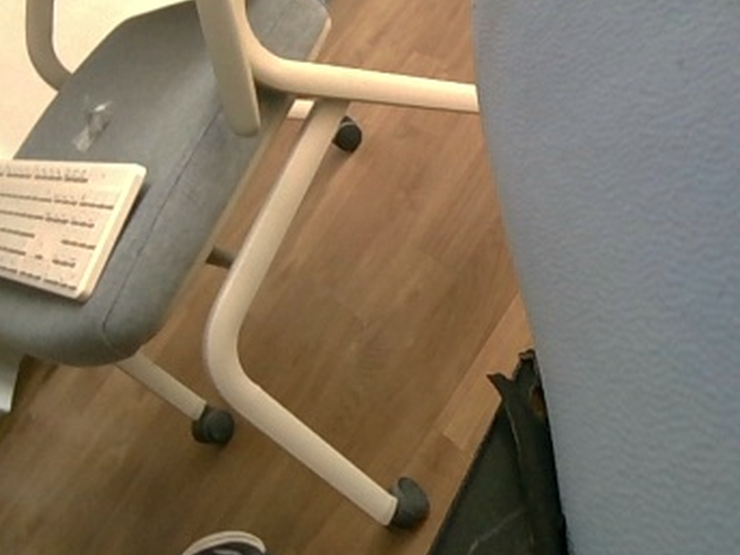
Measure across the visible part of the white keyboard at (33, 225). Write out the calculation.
True size ≈ 12.3 cm
Edge pixels: (16, 281), (54, 162)
Size in the image = √((54 − 16)² + (281 − 162)²) = 125 px
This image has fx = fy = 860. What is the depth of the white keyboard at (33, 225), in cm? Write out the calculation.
Depth = focal length × true size ÷ size in the image = 860 × 12.3 ÷ 125 = 84.6 cm
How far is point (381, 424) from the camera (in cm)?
107.0
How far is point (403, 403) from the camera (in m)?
1.071
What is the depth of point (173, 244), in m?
0.748
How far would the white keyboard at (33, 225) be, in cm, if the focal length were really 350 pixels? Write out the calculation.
Depth = focal length × true size ÷ size in the image = 350 × 12.3 ÷ 125 = 34.4 cm
